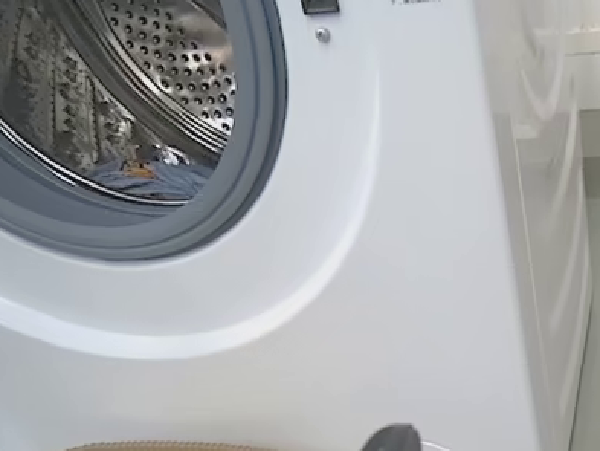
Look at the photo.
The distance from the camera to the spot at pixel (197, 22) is 79 centimeters.
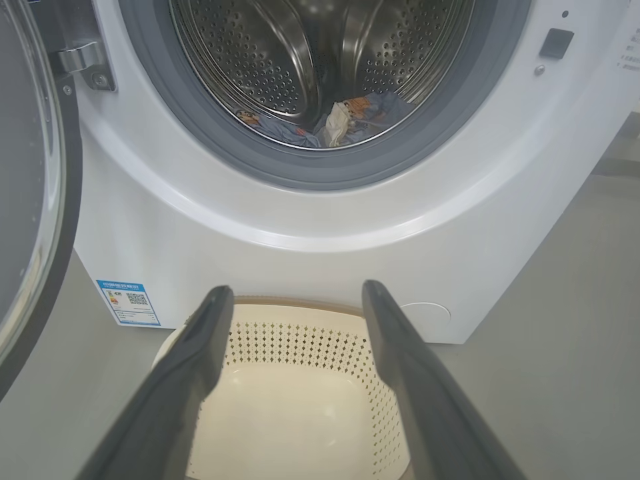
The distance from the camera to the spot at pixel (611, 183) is 106 centimeters.
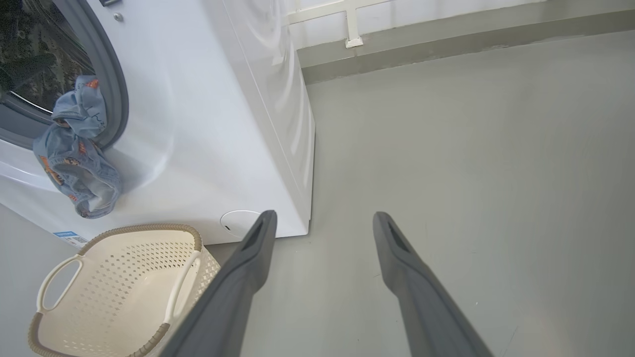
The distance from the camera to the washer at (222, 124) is 29 centimeters.
